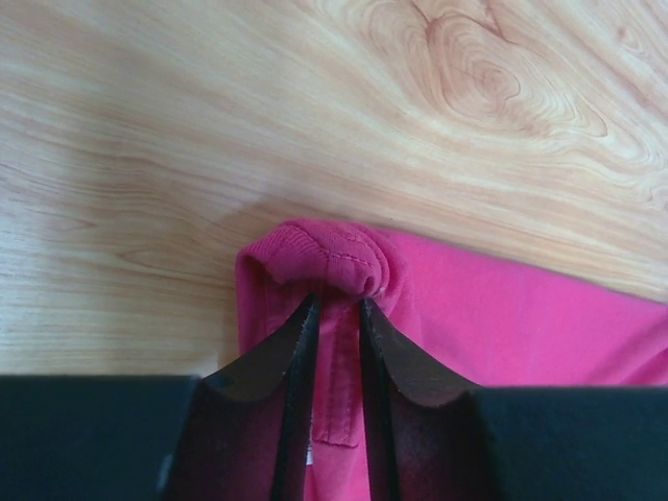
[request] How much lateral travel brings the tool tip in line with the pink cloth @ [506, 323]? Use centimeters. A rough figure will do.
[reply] 9 centimeters to the right.
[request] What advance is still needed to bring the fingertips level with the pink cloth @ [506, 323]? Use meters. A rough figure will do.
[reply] 0.03 meters.
